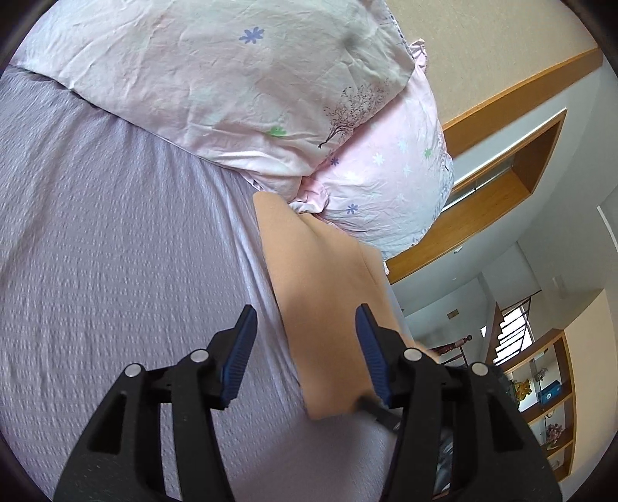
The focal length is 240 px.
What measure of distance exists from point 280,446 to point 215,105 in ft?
0.891

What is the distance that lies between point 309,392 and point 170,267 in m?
0.148

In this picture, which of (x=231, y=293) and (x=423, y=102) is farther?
(x=423, y=102)

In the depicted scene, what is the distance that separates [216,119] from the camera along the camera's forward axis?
0.181m

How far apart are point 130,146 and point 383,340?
0.722 ft

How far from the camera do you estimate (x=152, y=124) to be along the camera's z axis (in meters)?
0.158

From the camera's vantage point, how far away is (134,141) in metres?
0.147

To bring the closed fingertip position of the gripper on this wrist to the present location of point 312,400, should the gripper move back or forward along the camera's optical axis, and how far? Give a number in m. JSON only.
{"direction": "forward", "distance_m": 0.043}

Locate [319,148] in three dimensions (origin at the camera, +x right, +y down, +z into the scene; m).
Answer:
(0.012, -0.128, 0.284)

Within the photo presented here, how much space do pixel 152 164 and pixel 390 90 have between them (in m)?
0.292

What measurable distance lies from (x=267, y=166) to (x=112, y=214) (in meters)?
0.182

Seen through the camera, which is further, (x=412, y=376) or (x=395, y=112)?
(x=395, y=112)

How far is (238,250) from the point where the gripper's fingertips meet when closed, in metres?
0.102

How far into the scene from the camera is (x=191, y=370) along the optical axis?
0.065 metres

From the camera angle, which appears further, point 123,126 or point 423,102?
point 423,102

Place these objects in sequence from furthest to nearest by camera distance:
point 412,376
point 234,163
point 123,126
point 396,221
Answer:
point 396,221, point 234,163, point 123,126, point 412,376

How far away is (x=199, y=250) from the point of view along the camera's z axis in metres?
0.165

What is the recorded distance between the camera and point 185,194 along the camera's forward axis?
0.180m

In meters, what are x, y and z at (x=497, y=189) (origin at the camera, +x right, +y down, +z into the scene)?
(1.475, -0.464, 1.401)

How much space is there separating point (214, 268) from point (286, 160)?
0.165 metres

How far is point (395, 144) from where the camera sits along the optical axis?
0.344 meters

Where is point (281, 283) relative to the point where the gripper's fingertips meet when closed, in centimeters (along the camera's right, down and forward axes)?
(-2.7, -0.1, 10.0)

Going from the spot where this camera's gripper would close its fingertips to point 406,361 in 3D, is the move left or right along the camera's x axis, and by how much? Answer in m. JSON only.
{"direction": "right", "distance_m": 0.034}

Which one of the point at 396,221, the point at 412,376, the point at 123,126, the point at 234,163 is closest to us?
the point at 412,376

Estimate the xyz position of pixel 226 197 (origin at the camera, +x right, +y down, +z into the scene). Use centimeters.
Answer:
(-8.5, -5.3, 22.9)

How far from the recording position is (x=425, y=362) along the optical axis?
71mm

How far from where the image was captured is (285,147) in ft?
0.848
